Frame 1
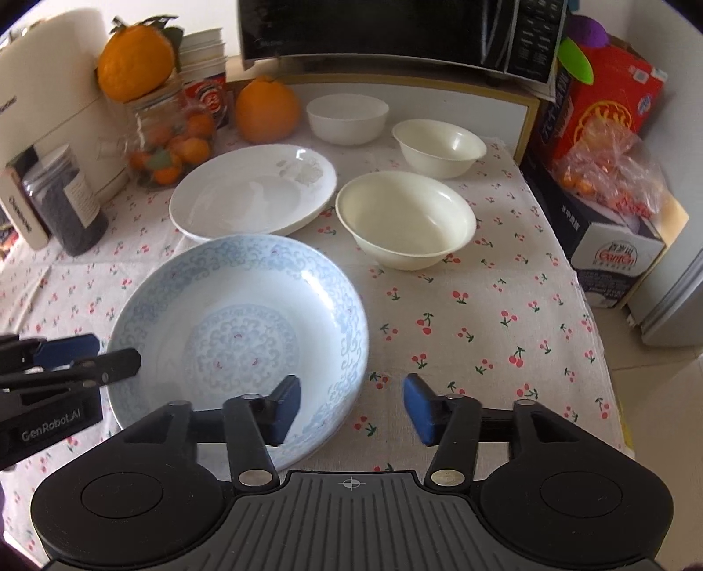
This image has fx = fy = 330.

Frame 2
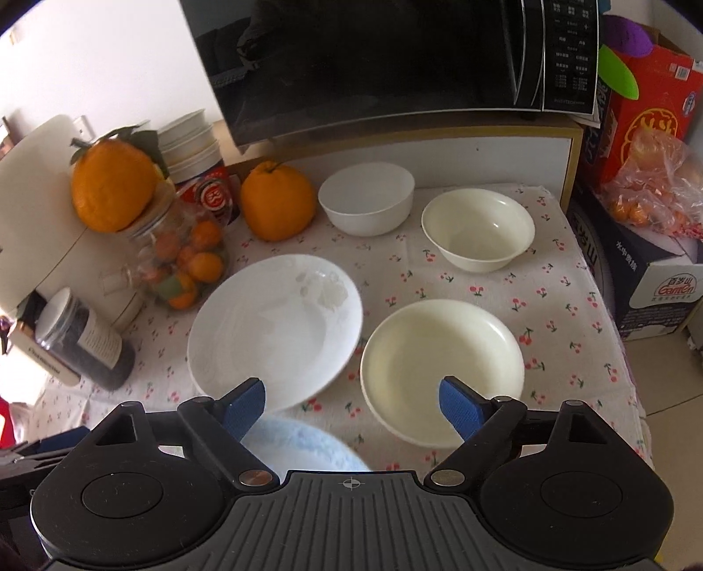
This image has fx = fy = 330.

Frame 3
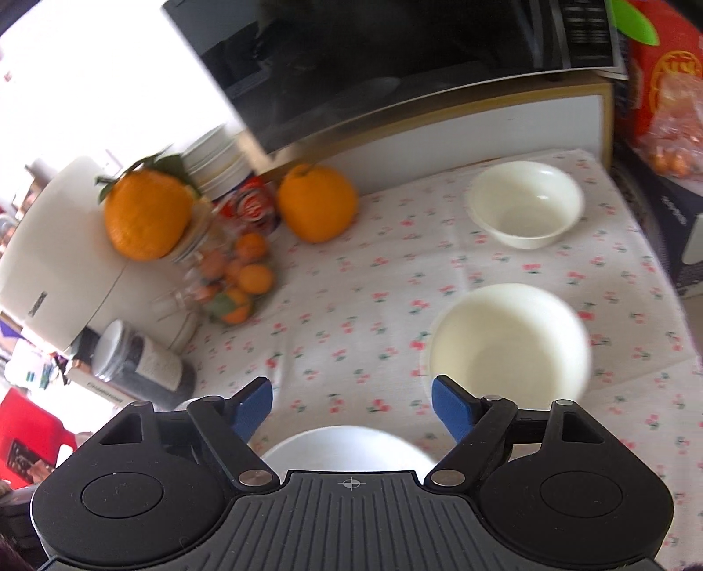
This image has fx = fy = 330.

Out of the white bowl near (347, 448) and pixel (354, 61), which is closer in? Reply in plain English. Closer: the white bowl near (347, 448)
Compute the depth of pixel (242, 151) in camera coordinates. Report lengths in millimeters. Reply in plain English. I'd estimate 363 mm.
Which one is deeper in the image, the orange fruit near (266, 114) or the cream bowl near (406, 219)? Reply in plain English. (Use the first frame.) The orange fruit, it's more distant.
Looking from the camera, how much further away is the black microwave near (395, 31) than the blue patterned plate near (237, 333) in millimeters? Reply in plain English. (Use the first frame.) Roughly 95 mm farther from the camera.
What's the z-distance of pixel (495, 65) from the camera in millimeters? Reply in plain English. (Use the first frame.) Close to 327 mm.
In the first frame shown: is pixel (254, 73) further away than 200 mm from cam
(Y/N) Y.
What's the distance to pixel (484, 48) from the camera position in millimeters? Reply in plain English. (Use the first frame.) About 314 mm.
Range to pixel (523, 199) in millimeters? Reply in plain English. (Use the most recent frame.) Looks like 296 mm.
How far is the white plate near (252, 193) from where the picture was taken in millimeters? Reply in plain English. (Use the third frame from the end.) 326 mm from the camera.
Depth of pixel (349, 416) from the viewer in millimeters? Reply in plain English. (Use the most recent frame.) About 260 mm from the camera.
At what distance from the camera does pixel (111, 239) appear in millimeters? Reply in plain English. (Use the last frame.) About 259 mm.
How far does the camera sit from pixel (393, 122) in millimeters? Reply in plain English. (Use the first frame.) 452 mm, roughly.
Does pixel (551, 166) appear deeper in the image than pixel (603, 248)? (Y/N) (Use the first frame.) Y.
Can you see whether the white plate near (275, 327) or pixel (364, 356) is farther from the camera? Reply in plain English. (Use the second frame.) The white plate near (275, 327) lies farther out.
